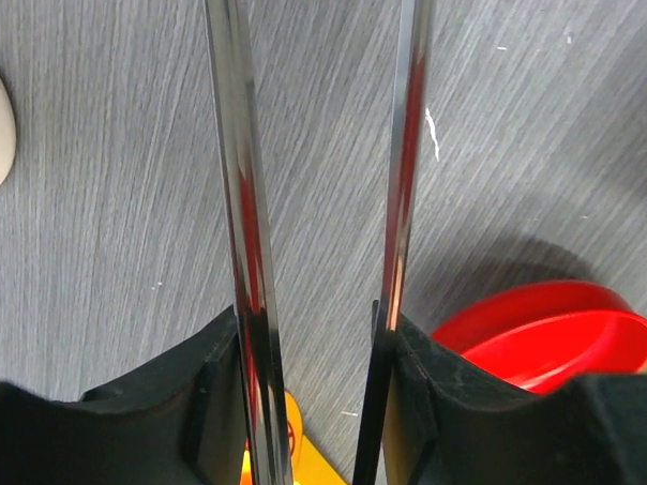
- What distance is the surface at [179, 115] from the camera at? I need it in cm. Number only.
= 22.1
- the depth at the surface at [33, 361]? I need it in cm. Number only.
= 32.9
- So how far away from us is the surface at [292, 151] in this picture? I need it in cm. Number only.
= 22.0
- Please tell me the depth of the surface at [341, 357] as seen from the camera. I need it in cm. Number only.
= 27.6
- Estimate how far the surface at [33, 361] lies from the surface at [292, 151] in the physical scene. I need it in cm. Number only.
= 25.8
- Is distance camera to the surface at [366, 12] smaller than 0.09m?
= no
